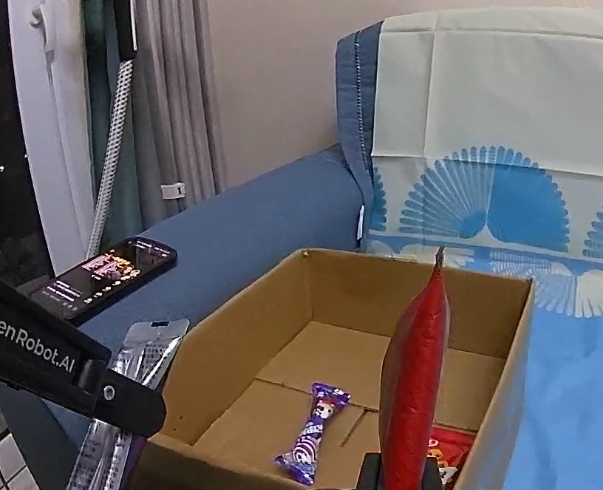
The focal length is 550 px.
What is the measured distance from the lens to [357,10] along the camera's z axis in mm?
1054

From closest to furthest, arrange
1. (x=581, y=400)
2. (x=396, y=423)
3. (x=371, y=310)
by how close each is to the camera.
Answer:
(x=396, y=423), (x=581, y=400), (x=371, y=310)

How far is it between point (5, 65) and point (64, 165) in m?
0.30

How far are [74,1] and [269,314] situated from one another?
2.940 feet

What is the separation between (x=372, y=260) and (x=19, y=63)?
0.99 metres

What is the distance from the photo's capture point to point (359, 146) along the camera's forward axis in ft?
3.05

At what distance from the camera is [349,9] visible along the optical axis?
106.0cm

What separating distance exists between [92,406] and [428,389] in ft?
0.35

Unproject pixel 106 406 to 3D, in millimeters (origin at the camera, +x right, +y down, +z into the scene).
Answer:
(-67, 51, 172)

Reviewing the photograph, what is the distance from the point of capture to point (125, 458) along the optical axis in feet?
0.65

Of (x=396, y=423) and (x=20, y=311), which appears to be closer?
(x=396, y=423)

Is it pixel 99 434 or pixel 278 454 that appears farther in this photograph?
pixel 278 454

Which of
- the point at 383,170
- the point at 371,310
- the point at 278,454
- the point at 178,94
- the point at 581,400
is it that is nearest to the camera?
the point at 278,454

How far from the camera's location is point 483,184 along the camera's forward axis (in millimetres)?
834

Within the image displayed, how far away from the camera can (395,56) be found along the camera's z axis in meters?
0.89

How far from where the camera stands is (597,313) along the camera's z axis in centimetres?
68.6

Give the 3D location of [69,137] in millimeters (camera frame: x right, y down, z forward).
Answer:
(-551, -268, 1216)

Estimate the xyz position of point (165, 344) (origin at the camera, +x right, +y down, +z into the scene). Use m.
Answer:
(-0.059, 0.041, 0.230)

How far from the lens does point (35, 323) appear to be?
0.436 ft

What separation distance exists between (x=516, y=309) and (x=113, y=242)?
83.4cm

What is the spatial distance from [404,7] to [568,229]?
53.7 cm

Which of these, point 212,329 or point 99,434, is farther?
point 212,329

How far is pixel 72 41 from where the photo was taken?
44.18 inches
